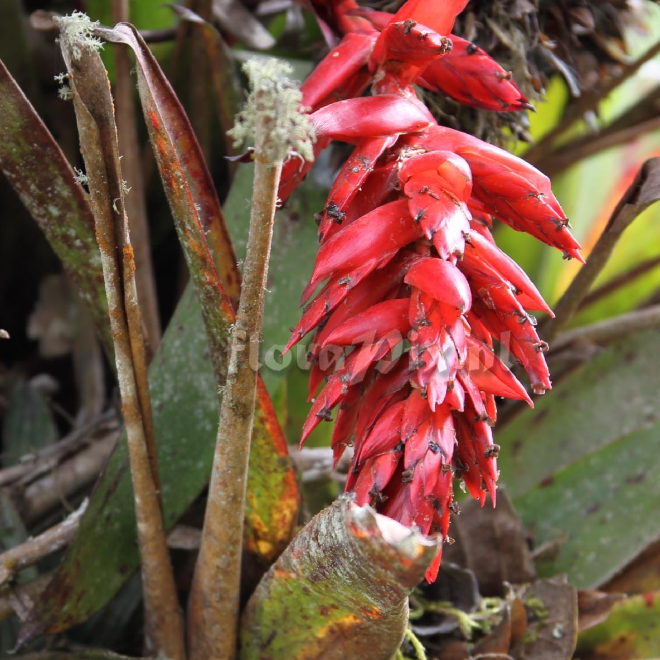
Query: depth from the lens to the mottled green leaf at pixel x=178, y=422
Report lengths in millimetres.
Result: 501 millimetres.
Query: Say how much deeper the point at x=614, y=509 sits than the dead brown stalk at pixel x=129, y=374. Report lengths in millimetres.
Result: The gap is 115 millimetres.
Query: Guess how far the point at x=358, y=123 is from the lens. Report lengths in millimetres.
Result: I'd say 412 millimetres.
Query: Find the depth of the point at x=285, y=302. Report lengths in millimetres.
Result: That's 517 millimetres.
